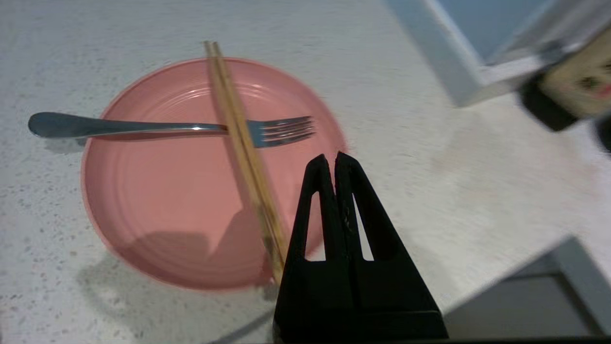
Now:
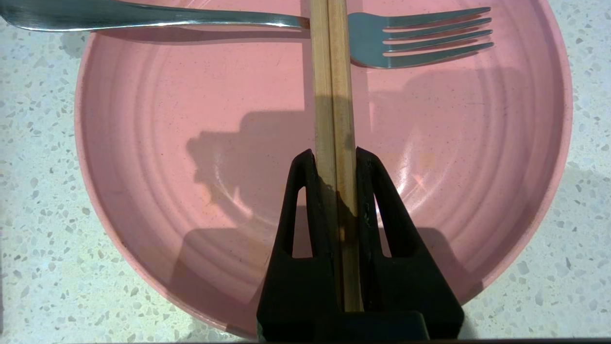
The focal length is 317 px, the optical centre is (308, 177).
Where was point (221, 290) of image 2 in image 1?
[186, 275]
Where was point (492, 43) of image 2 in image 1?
[316, 132]
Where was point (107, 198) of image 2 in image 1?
[109, 231]
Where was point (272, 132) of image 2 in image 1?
[205, 186]
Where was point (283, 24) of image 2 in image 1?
[207, 127]
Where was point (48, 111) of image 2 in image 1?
[36, 190]
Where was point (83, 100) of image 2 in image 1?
[88, 176]
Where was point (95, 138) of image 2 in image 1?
[96, 197]
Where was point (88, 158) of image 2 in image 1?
[94, 209]
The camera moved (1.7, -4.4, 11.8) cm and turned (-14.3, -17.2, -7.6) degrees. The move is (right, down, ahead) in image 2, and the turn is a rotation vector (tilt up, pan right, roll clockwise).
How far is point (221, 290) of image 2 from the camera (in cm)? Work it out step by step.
Match in image 1: (186, 275)
Lens distortion: small
Corrected for the turn = (186, 275) rotated by (14.3, 17.2, 7.6) degrees = (284, 180)
Parallax in y = 180 - 290 = -110 px
Pixels from centre = 180 - 177 = 3 px
Depth = (focal length * move down - pixels from centre * move ahead) / parallax = (317 * (-4.4) - 3 * 11.8) / (-110) = (-1394.8 - 35.4) / (-110) = -1430.2 / (-110) = 13.0 cm
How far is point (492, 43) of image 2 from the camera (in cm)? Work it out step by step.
Match in image 1: (316, 132)
Lens distortion: small
Corrected for the turn = (316, 132) rotated by (14.3, 17.2, 7.6) degrees = (432, 49)
Parallax in x = 432 - 492 = -60 px
Pixels from centre = 432 - 308 = 124 px
Depth = (focal length * move right - pixels from centre * move ahead) / parallax = (317 * 1.7 - 124 * 11.8) / (-60) = (538.9 - 1463.2) / (-60) = -924.3 / (-60) = 15.4 cm
